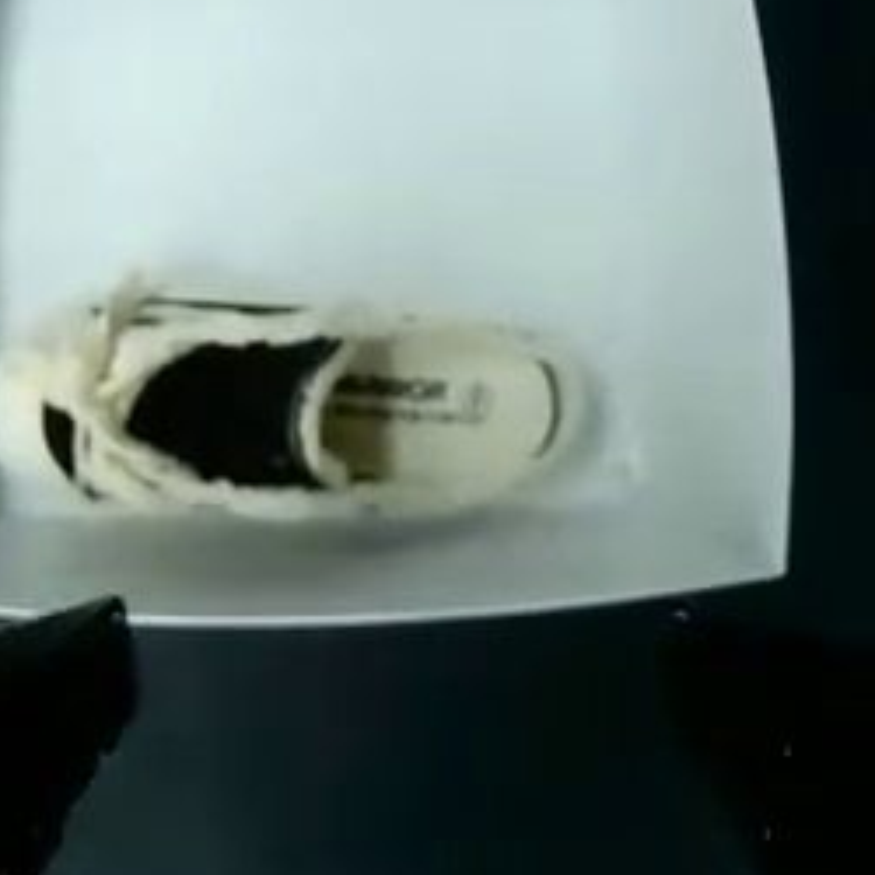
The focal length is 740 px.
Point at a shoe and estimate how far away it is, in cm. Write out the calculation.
Pixel: (278, 414)
Opposite edges: (269, 518), (289, 309)
Size in pixels = √((289 − 269)² + (518 − 309)²) = 210 px
Physical size ≈ 7.2 cm
Distance = focal length × physical size / size in pixels = 740 × 7.2 / 210 = 25.4 cm
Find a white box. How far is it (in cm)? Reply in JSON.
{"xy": [386, 29], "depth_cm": 33.9}
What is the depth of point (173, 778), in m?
0.344
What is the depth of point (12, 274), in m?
0.338
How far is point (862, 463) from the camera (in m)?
0.348
